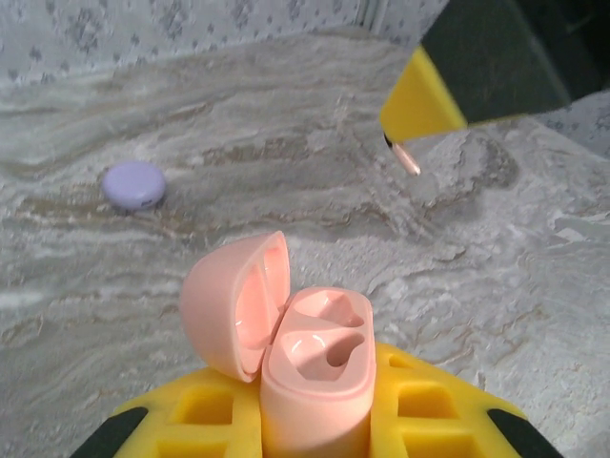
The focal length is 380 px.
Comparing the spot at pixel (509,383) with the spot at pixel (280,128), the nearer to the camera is the spot at pixel (509,383).
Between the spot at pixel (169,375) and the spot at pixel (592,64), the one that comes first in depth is the spot at pixel (592,64).
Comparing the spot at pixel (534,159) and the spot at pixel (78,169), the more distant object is the spot at pixel (534,159).
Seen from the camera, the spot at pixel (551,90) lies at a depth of 12.7 cm.
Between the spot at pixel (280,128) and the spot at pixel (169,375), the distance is 29.6 cm.
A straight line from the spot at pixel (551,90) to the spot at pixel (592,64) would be 1.7 cm long.
